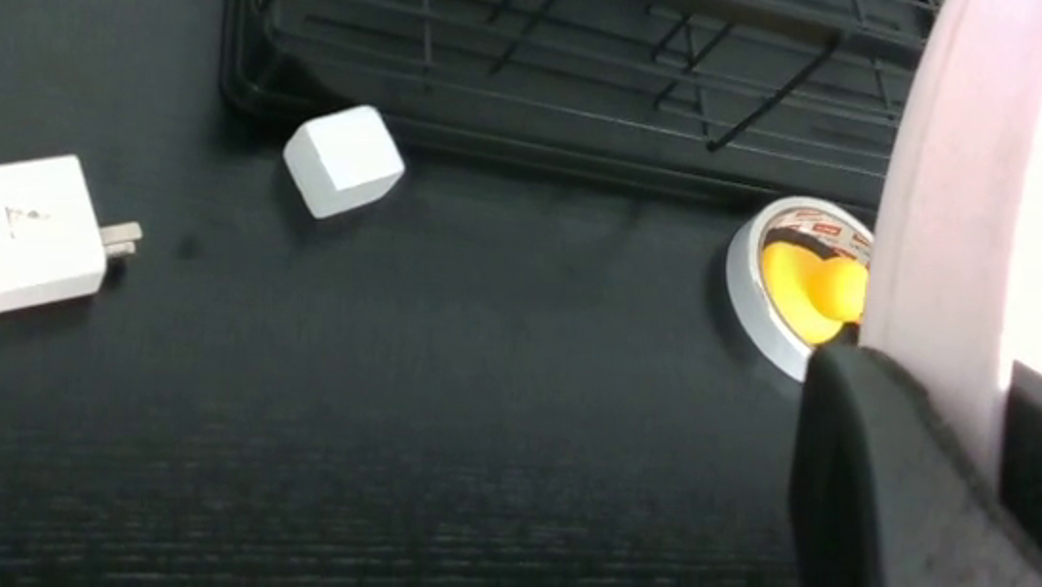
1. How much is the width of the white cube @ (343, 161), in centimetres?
~4.5 centimetres
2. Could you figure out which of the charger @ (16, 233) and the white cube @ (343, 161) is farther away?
the white cube
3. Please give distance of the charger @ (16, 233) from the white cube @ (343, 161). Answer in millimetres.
~129 millimetres
